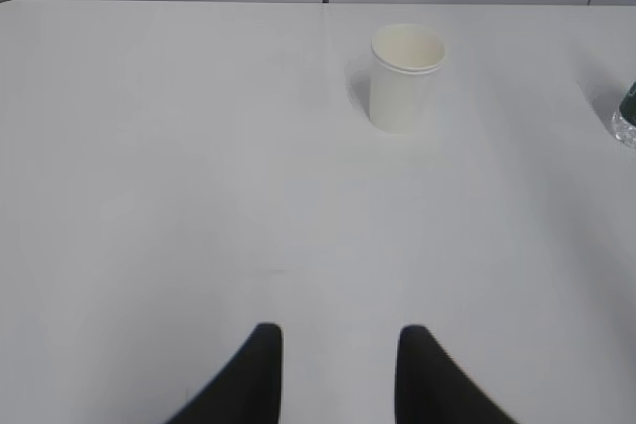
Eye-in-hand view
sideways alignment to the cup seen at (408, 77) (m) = right by 0.060
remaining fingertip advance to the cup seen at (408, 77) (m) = 0.370
